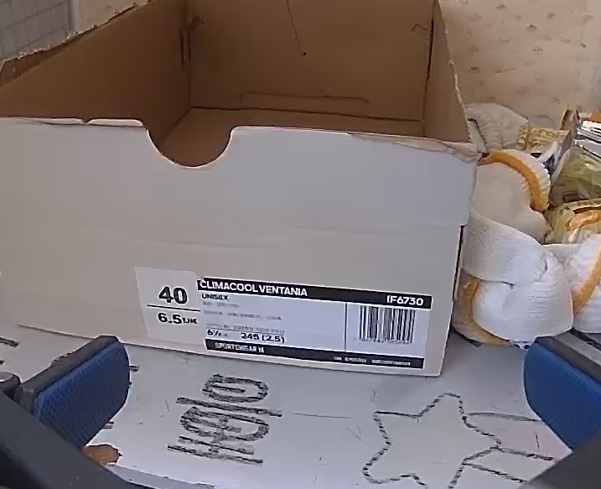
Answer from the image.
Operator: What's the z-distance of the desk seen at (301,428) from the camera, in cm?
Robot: The desk seen at (301,428) sits 26.8 cm from the camera.
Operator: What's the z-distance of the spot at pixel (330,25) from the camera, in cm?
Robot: The spot at pixel (330,25) sits 51.6 cm from the camera.
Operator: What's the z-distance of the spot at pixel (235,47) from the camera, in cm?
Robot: The spot at pixel (235,47) sits 54.2 cm from the camera.
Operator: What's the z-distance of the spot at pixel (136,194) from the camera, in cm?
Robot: The spot at pixel (136,194) sits 25.9 cm from the camera.
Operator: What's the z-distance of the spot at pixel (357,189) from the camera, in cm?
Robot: The spot at pixel (357,189) sits 24.1 cm from the camera.
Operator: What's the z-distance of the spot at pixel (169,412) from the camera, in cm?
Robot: The spot at pixel (169,412) sits 27.4 cm from the camera.
